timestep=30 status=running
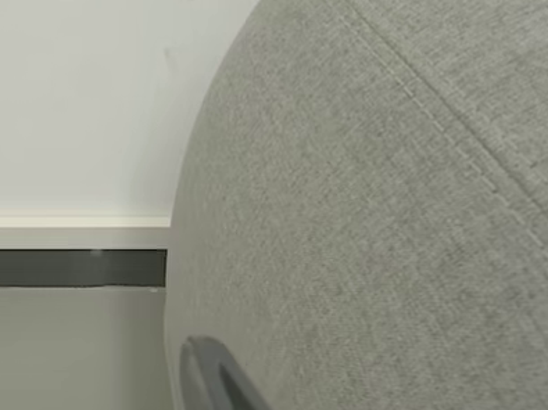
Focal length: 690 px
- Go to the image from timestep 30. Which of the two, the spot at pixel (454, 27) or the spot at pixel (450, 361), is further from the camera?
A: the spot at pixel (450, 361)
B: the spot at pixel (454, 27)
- B
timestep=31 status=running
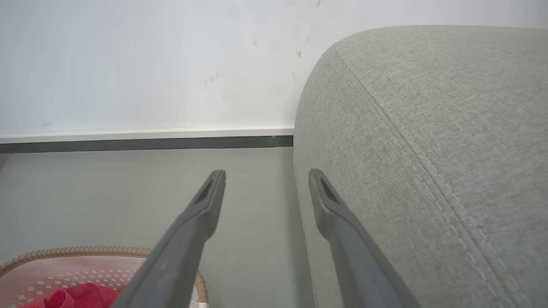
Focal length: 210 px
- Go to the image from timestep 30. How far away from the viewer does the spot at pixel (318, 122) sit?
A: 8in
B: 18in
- A
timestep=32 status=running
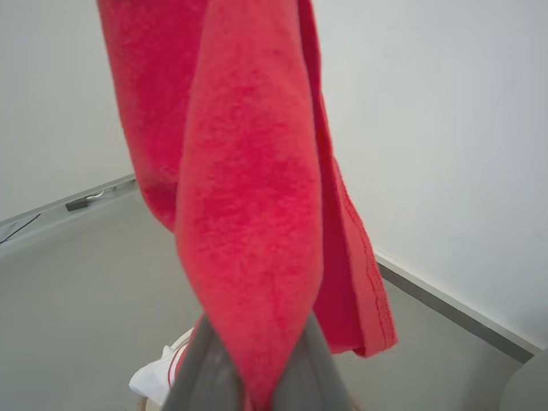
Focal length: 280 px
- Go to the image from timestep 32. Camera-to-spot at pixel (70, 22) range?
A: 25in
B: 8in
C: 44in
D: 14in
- A
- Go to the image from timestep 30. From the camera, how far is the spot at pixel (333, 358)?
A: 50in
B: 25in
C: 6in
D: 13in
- C
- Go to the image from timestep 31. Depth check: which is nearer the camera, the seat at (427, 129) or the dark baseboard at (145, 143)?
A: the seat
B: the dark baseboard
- A
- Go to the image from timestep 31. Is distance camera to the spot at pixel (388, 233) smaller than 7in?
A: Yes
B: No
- A
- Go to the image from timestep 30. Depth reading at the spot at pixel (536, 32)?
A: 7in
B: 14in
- A
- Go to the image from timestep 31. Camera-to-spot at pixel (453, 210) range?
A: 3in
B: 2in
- A
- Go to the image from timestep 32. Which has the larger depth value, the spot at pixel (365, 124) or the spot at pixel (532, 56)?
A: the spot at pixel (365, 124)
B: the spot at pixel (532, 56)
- A
